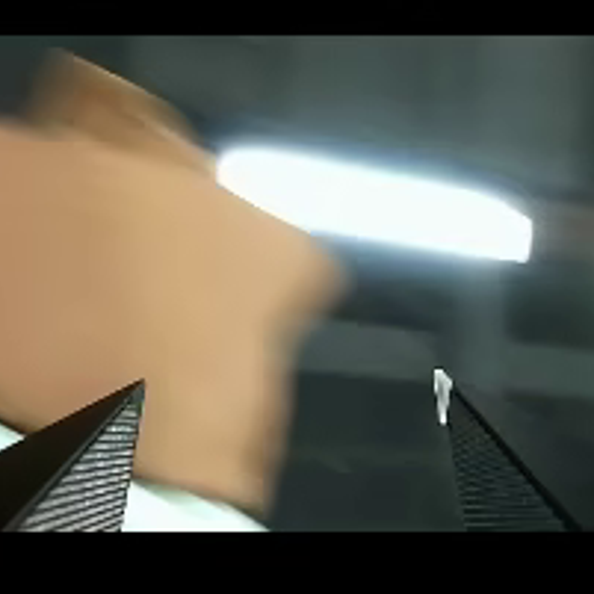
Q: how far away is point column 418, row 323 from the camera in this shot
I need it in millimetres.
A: about 424 mm
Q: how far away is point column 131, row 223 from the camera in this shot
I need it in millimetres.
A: about 371 mm
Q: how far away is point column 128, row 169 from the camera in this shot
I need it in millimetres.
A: about 370 mm
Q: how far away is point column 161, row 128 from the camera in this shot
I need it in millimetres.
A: about 374 mm
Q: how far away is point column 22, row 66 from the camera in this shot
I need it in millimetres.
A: about 357 mm
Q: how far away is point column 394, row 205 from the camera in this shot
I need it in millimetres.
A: about 416 mm
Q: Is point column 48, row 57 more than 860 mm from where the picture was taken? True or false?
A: false
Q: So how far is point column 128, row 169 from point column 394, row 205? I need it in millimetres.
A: about 153 mm
